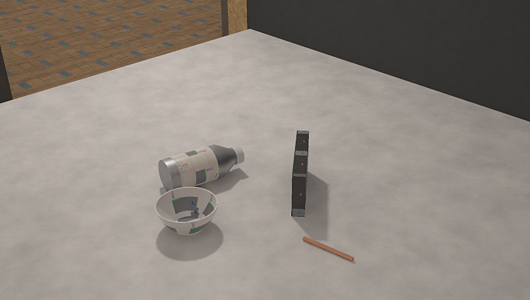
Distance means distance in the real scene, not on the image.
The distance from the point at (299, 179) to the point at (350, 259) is 0.135 m.
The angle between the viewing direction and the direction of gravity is 61°.
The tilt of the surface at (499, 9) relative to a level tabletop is 90°.
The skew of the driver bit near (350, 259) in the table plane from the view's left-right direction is 36°.
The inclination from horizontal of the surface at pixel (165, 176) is 90°.
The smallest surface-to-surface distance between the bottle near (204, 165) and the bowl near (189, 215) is 0.031 m.
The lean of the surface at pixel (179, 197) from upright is 24°.
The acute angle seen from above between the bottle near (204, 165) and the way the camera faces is 58°.
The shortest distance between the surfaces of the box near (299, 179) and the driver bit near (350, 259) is 0.051 m.
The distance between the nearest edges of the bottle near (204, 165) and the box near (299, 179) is 0.085 m.
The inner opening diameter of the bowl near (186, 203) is 0.086 m.
